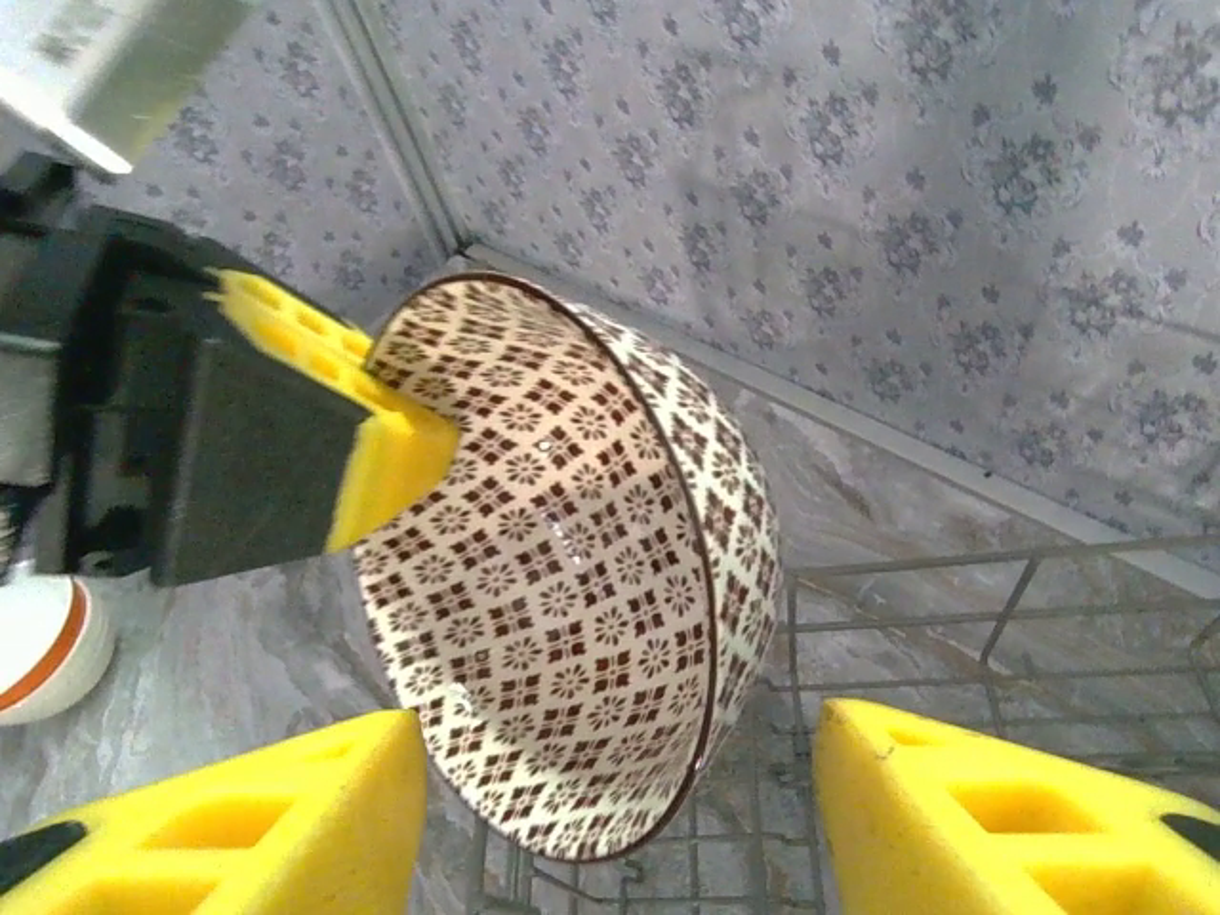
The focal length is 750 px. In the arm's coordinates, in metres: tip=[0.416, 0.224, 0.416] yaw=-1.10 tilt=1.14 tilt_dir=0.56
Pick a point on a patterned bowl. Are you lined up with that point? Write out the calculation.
Patterned bowl: pixel (569, 609)
Where the gripper would land if lowered straight down: (671, 834)
Gap right in the picture ~ -0.028 m
Gap up in the picture ~ 0.064 m
Picture right, in the arm's axes = (cos(yaw), sin(yaw)) = (cos(-1.10), sin(-1.10)) = (0.454, -0.891)
Picture up, in the arm's axes = (-sin(yaw), cos(yaw)) = (0.891, 0.454)
Move = gap right * picture right + gap up * picture up = -0.028 * (0.454, -0.891) + 0.064 * (0.891, 0.454) = (0.044, 0.054) m
New position = tip + move = (0.416, 0.224) + (0.044, 0.054) = (0.460, 0.278) m
Distance to move = sqrt(0.044**2 + 0.054**2) = 0.070 m
Lined up (within 0.02 m)? 0.070 >= 0.02, so no
